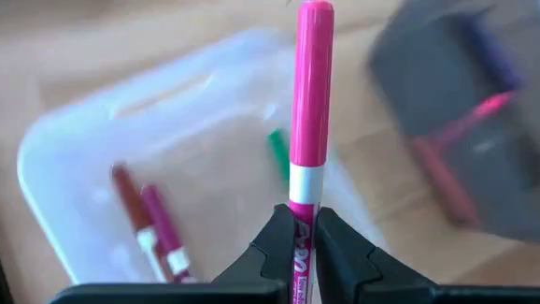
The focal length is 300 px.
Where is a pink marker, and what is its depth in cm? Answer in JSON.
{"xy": [320, 20], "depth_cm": 8.6}
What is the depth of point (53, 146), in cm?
20.3
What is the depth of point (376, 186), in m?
0.246
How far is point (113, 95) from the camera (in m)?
0.215
